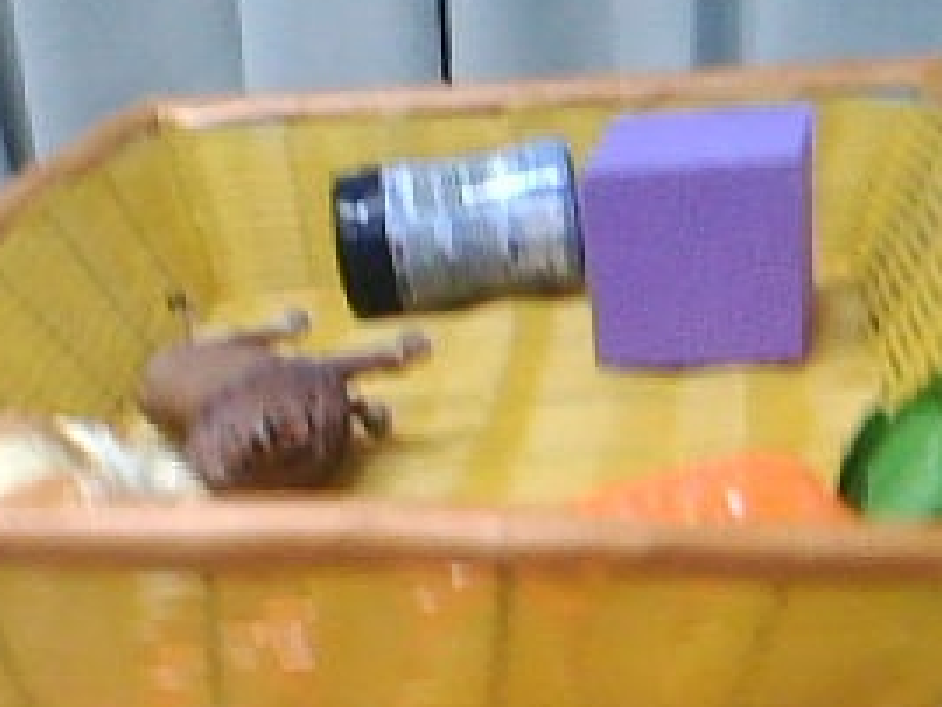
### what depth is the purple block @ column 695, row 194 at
47.7 centimetres

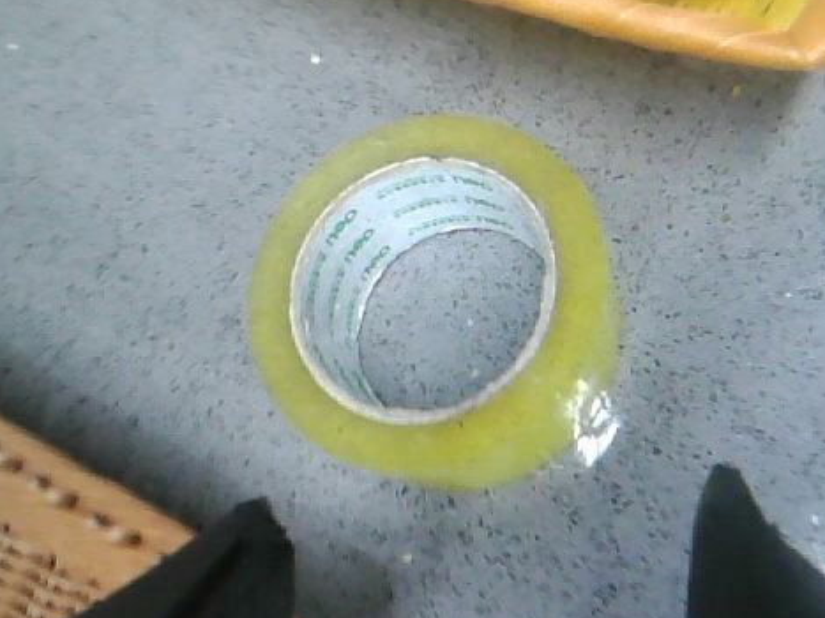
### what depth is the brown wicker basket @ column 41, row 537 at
27.2 centimetres

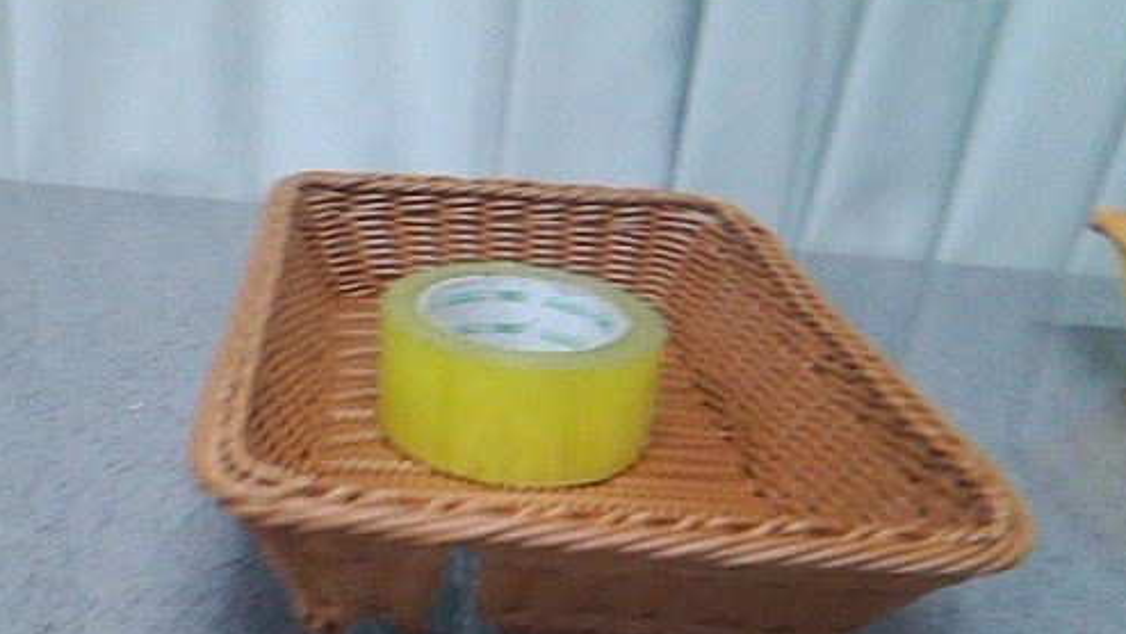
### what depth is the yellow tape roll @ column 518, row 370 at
39.3 centimetres

